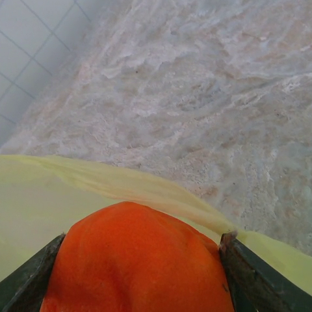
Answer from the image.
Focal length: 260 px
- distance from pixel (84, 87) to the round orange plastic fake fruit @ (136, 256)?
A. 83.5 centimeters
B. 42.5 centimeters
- B. 42.5 centimeters
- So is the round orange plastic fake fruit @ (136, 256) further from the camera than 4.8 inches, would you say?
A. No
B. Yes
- A. No
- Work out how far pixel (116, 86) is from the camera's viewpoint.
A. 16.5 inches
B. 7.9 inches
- A. 16.5 inches
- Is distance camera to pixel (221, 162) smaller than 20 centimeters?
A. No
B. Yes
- A. No
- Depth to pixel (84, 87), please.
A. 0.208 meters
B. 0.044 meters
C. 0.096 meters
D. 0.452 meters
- D. 0.452 meters
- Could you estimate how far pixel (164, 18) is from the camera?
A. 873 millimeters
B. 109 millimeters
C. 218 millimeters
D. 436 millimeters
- D. 436 millimeters
